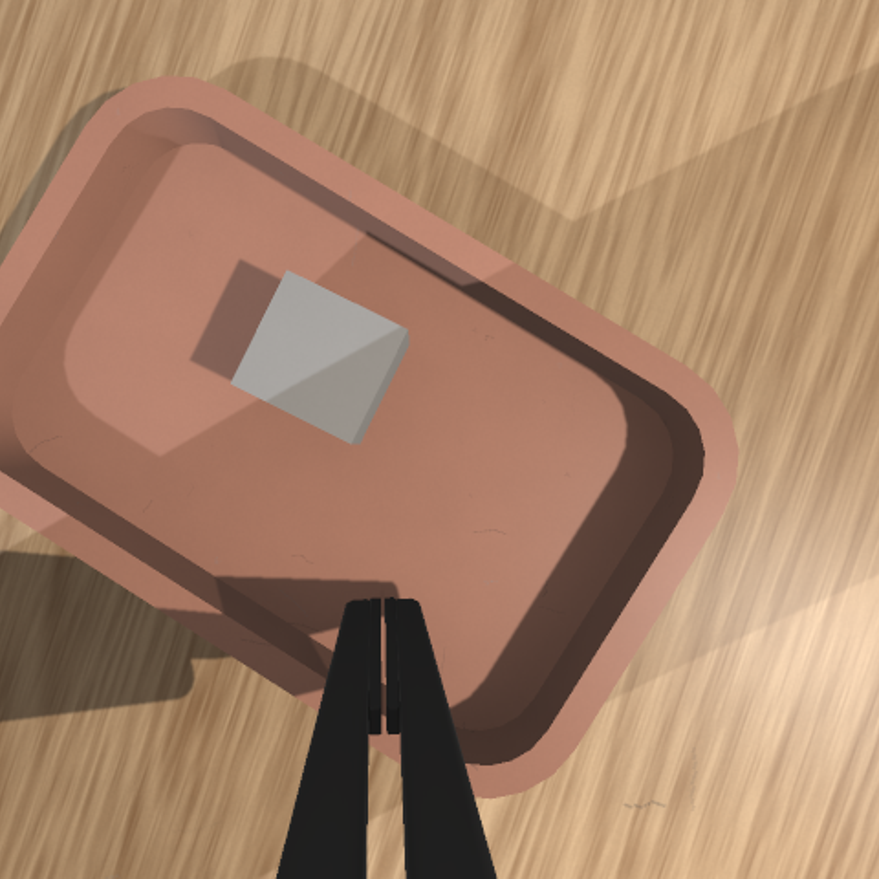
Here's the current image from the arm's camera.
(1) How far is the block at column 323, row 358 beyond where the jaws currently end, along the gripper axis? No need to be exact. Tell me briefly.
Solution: 9 millimeters ahead.
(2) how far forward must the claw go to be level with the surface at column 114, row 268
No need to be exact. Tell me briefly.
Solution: 37 millimeters.
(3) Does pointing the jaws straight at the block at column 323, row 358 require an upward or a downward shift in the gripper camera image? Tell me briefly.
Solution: Up from the camera's view.
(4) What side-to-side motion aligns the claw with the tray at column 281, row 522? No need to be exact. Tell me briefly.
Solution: Something like 23 millimeters to the left.
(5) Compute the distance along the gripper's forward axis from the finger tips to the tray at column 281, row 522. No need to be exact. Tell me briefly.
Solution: 13 millimeters ahead.
